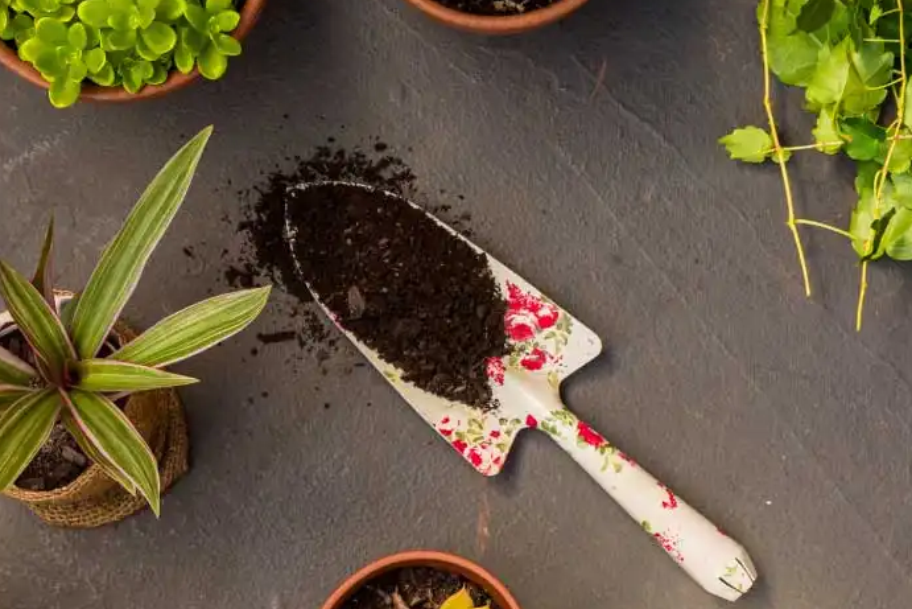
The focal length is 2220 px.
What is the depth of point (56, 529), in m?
1.08
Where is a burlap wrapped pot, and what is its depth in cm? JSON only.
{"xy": [94, 478], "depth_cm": 102.2}
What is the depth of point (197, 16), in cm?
100.0
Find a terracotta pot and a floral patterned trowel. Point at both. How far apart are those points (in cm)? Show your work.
Terracotta pot: pixel (247, 8), depth: about 103.6 cm
Floral patterned trowel: pixel (547, 414), depth: about 108.0 cm
Difference across the image: about 23.8 cm
Depth difference = 108.0 - 103.6 = 4.4 cm
Total distance = sqrt(difference across the image^2 + depth difference^2) = sqrt(23.8^2 + 4.4^2) = 24.2 cm
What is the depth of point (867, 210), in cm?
108.9
